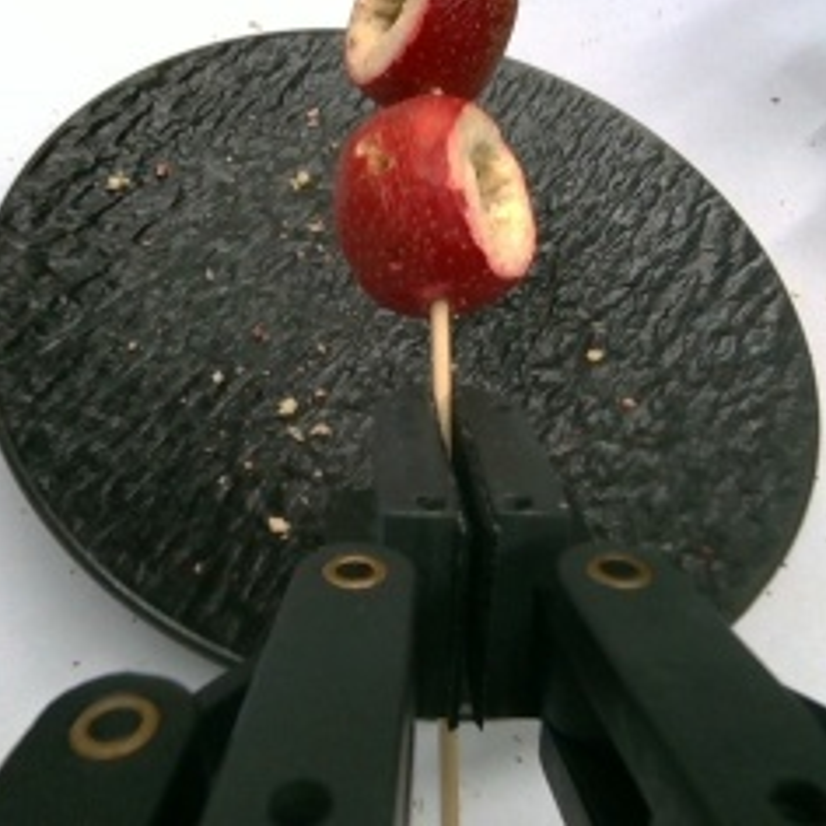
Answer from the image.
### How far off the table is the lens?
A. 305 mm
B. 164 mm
B

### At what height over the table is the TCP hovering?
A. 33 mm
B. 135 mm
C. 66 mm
C

